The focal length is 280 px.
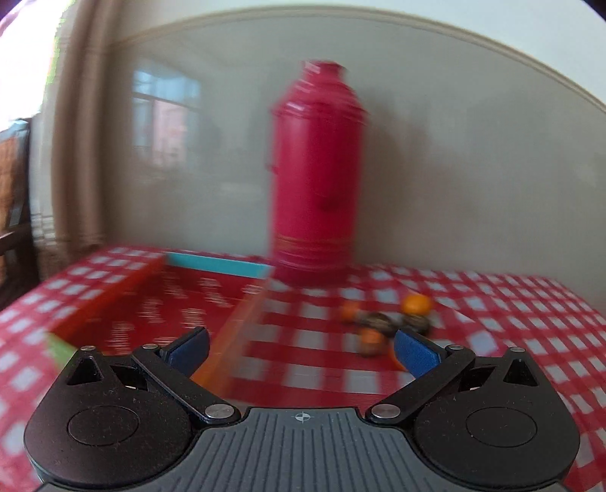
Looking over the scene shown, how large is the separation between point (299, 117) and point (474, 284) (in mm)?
441

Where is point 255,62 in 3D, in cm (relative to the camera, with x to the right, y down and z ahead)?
(-9.6, -41.1, 47.2)

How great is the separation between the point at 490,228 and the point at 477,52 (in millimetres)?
411

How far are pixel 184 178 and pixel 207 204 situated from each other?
0.268 feet

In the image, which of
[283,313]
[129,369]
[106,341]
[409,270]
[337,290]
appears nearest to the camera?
[129,369]

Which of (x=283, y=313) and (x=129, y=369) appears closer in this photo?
(x=129, y=369)

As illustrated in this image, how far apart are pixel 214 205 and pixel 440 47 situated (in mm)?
607

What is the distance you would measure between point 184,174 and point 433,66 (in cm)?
58.5

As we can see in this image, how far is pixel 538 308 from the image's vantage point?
389mm

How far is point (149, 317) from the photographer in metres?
0.32

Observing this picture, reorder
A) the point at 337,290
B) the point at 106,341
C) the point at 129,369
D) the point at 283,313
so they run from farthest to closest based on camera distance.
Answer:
the point at 337,290, the point at 283,313, the point at 106,341, the point at 129,369

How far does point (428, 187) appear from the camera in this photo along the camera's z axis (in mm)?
521

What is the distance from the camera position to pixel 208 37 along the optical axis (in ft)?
1.50

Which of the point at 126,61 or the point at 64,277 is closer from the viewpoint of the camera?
the point at 64,277

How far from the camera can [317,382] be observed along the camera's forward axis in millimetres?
254

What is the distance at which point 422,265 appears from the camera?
0.57 metres

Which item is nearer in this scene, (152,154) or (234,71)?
(234,71)

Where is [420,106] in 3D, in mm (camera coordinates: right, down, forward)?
(238, -311, 469)

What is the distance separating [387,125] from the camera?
49.1 cm

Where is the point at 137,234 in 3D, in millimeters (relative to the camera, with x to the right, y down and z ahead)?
(-408, -68, 616)

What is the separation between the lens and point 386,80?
0.46 m

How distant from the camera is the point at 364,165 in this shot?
522 millimetres

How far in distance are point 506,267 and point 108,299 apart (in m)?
0.77
